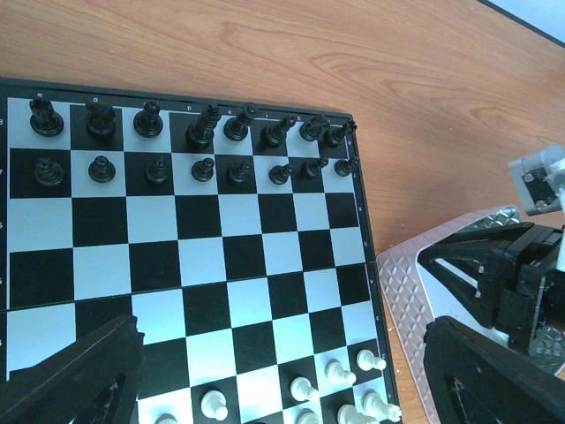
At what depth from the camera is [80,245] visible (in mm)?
212

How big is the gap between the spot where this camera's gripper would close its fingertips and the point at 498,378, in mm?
51

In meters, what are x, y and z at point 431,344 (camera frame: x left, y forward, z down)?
(-0.040, 0.091, 0.035)

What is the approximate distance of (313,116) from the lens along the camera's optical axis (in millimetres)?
311

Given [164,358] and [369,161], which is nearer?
[164,358]

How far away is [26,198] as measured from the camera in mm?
204

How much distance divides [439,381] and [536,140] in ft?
1.811

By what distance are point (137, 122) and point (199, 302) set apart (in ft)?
0.426

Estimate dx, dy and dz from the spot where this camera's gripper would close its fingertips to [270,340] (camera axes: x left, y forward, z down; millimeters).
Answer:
(8, 156, 58)

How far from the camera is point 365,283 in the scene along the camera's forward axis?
0.979 ft

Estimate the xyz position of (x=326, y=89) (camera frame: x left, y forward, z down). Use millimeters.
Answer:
(-46, 343, -123)

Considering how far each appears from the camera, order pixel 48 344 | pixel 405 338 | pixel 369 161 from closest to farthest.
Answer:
pixel 48 344
pixel 405 338
pixel 369 161

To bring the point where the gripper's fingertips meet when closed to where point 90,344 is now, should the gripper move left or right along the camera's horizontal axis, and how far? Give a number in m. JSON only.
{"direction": "left", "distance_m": 0.042}

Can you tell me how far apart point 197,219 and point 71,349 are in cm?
17.7

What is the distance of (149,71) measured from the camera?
0.268 meters

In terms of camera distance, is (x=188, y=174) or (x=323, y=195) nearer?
(x=188, y=174)

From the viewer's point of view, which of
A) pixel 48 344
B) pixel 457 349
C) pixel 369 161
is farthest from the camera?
pixel 369 161

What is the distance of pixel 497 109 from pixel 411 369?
371mm

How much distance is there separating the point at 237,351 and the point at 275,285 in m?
0.053

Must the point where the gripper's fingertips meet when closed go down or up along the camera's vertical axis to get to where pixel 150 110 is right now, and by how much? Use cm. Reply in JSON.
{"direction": "up", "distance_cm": 10.0}

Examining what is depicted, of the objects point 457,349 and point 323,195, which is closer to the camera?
point 457,349

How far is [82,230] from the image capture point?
213mm

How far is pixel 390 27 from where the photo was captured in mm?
405

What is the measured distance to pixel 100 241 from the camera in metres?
0.217

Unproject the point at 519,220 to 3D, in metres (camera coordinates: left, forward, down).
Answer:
(-0.254, 0.362, 0.008)

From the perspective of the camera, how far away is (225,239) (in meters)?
0.252
